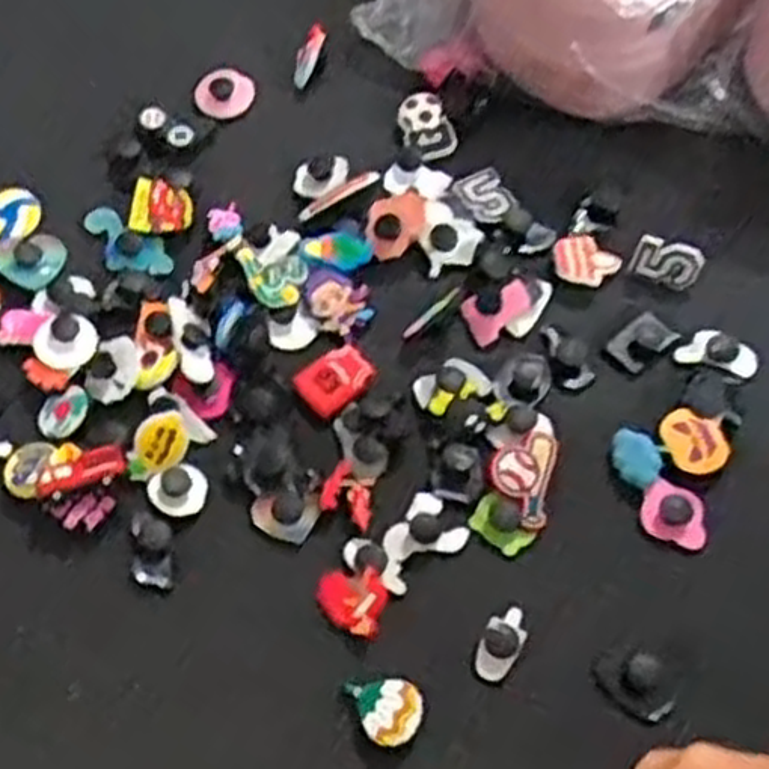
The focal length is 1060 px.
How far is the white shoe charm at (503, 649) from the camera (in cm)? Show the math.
Endpoints: (518, 606), (483, 682)
Real size ≈ 2.9 cm
Apparent size = √((518 − 483)² + (682 − 606)²) = 84 px
Distance from the camera = focal length × real size ÷ apparent size = 1060 × 2.9 ÷ 84 = 36.6 cm
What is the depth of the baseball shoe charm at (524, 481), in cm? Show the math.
Endpoints: (533, 430), (534, 531)
Real size ≈ 3.7 cm
Apparent size = √((534 − 533)² + (531 − 430)²) = 101 px
Distance from the camera = focal length × real size ÷ apparent size = 1060 × 3.7 ÷ 101 = 38.8 cm
